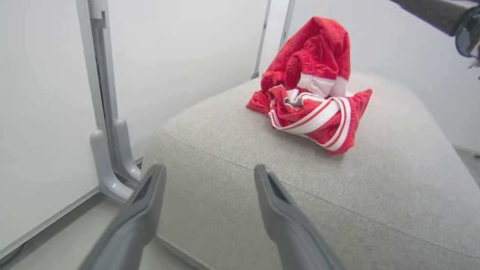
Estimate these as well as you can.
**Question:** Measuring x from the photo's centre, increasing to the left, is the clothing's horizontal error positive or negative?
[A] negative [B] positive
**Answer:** [A]

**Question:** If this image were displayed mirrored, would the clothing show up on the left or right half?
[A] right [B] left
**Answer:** [B]

